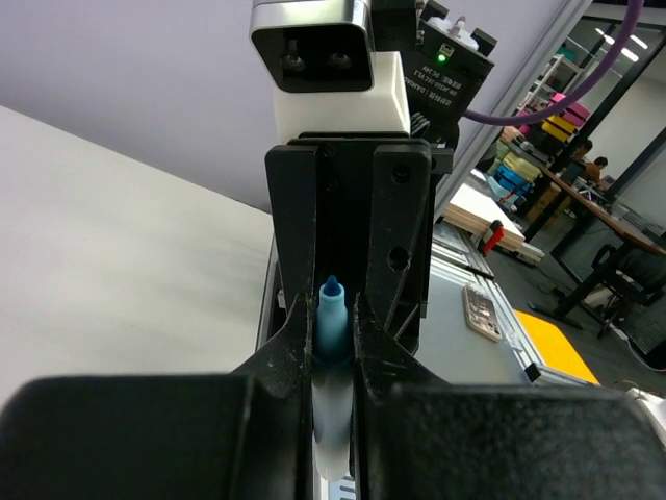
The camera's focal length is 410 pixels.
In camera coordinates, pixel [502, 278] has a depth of 354cm.
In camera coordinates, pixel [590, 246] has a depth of 408cm.
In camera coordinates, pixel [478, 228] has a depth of 115cm.
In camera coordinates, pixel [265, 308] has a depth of 56cm.
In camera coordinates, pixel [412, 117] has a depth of 23cm.
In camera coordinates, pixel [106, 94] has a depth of 70cm.
